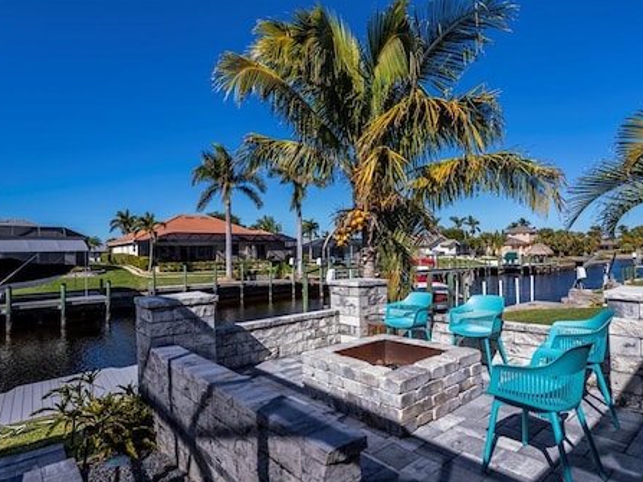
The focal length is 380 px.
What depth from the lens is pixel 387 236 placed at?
6.77 metres

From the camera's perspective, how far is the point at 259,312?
750 inches

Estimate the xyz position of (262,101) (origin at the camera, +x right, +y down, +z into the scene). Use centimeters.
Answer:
(-106, -250, 692)

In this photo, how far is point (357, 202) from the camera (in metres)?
6.61

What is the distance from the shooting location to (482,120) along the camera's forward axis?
6.35m

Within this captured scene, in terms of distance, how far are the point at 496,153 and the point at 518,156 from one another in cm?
33

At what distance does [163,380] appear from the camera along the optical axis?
11.6ft

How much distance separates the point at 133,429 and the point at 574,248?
7292 centimetres

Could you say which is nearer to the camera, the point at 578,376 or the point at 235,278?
the point at 578,376

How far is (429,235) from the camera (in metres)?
7.23

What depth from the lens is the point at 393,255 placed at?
22.4ft

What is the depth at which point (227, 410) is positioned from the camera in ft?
8.13

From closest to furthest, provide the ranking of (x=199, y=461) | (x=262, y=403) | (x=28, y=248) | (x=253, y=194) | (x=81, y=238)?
(x=262, y=403) < (x=199, y=461) < (x=28, y=248) < (x=81, y=238) < (x=253, y=194)

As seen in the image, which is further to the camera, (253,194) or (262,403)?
(253,194)

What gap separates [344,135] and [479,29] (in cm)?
273

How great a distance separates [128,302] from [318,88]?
1602 cm

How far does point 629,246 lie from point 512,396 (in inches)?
1950

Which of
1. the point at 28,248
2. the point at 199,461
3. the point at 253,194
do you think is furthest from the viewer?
the point at 253,194

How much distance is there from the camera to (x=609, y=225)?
396 centimetres

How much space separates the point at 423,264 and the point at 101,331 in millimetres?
18379

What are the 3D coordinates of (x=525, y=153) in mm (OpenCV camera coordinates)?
(3337, -1427, 6225)

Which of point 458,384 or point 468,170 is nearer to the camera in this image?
point 458,384

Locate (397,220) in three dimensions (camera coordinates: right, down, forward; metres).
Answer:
(1.37, -0.36, 6.85)
